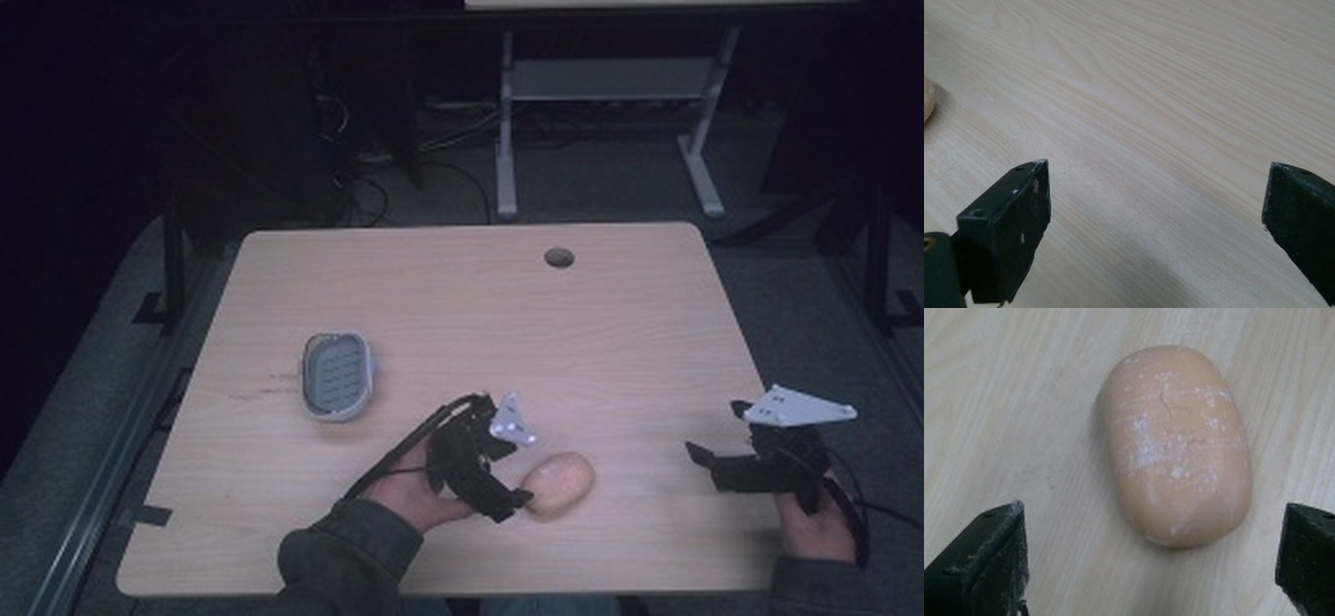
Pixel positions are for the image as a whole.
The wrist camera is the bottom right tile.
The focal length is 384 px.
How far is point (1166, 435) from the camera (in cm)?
15.1
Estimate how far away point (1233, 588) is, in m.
0.160
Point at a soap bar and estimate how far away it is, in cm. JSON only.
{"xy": [1175, 442], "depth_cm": 15.0}
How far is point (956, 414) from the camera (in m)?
0.190
